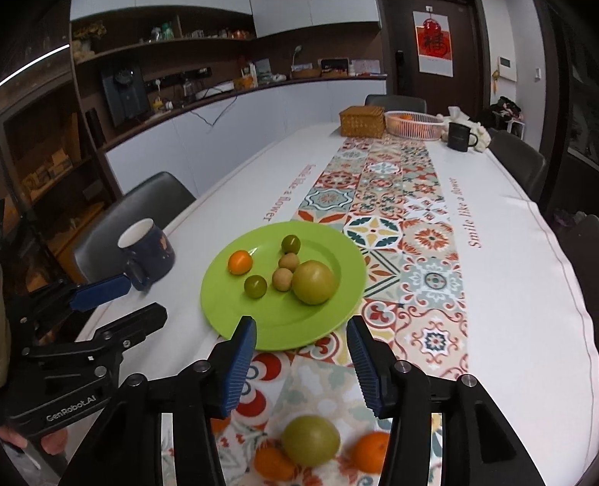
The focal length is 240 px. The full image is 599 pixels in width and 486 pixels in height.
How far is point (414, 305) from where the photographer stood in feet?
0.83

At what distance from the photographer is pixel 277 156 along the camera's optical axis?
0.73 meters

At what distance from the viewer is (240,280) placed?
32.0cm

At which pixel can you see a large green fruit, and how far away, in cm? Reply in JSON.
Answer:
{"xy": [314, 282], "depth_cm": 25.2}

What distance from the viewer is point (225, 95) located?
3.868 feet

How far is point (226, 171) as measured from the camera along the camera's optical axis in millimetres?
1338

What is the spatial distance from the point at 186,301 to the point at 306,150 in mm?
611

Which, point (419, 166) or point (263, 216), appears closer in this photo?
point (263, 216)

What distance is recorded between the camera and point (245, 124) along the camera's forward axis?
1.41 metres

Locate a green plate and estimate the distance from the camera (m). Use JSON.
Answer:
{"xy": [229, 312], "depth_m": 0.270}

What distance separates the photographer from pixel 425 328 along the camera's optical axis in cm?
22.6

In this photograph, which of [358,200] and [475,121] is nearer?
[358,200]

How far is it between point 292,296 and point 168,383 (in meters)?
0.22

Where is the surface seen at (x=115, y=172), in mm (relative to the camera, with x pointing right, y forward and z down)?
(-735, 706, -300)

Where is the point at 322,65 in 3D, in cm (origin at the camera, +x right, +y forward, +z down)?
(19.3, 163.0, -156.3)

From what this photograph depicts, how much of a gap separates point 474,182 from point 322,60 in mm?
1868

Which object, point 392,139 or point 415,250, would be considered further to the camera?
point 392,139

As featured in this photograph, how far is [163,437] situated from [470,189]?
2.343ft

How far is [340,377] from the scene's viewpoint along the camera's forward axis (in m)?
0.20

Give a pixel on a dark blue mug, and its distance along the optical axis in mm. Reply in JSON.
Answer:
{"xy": [147, 253], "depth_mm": 321}
